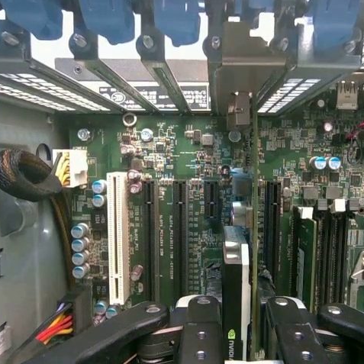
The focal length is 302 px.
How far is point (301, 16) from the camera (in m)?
0.09
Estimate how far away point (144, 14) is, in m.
0.09
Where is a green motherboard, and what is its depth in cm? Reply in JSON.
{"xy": [168, 149], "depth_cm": 20.1}
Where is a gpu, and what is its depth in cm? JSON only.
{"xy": [237, 291], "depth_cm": 12.7}
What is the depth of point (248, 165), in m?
0.20
